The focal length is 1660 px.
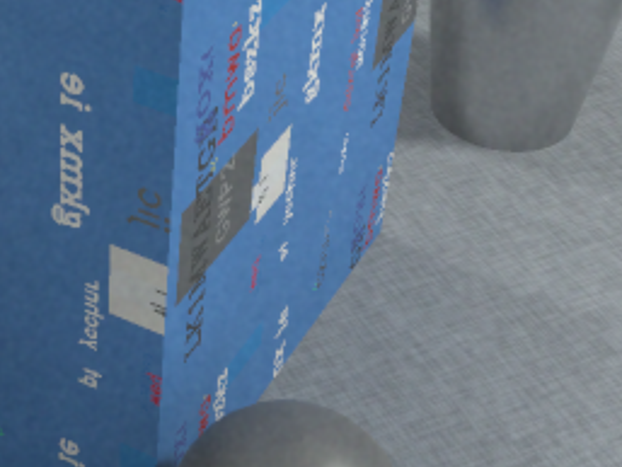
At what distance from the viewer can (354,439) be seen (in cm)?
45.8

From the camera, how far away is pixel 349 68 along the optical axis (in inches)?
20.41

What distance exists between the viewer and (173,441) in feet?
1.59

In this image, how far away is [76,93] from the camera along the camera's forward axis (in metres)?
0.41

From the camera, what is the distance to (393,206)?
2.105 ft

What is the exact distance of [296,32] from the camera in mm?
460

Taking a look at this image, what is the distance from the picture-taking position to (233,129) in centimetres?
44.0

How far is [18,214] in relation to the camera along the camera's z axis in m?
0.44
